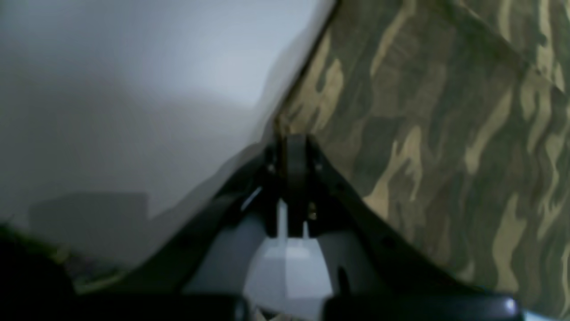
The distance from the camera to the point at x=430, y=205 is 13.9 centimeters.
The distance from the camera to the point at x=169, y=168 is 11.9 centimeters.
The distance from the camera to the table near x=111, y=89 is 11.7 centimeters.
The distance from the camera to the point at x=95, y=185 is 11.5 centimeters.
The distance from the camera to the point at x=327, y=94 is 12.5 centimeters.
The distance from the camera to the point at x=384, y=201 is 13.1 centimeters.
